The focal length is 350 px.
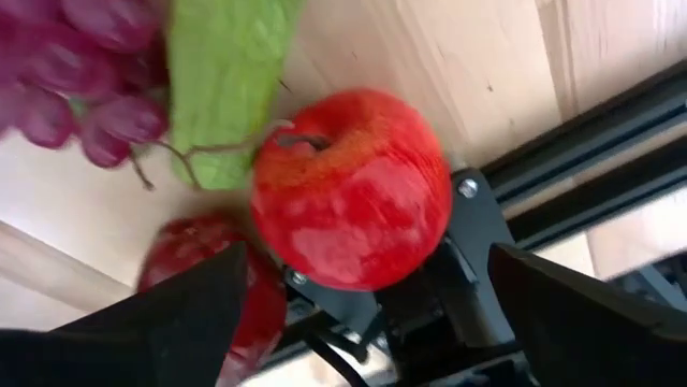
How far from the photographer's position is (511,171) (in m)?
0.19

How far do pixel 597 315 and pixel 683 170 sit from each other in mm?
202

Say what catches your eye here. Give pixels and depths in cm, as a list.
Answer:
- grapes (74, 87): 9.7 cm

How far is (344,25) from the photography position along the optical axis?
145 millimetres

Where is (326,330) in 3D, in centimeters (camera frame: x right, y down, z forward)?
(-1.0, 9.8, 25.6)

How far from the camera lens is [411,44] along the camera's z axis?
15.3 centimetres

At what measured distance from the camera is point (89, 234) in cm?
19.8

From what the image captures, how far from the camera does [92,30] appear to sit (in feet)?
0.30

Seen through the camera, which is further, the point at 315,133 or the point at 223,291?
the point at 315,133

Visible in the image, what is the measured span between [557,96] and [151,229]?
0.763 ft

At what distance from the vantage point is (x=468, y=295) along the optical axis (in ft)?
0.55

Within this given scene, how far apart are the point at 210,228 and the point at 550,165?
0.600ft

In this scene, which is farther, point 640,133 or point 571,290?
point 640,133

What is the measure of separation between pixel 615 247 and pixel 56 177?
0.37 m

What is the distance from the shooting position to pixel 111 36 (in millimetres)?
93

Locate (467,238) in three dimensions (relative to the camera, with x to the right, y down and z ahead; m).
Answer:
(0.071, 0.023, 0.196)

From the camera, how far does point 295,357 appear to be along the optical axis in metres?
0.28

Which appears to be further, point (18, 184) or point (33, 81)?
point (18, 184)
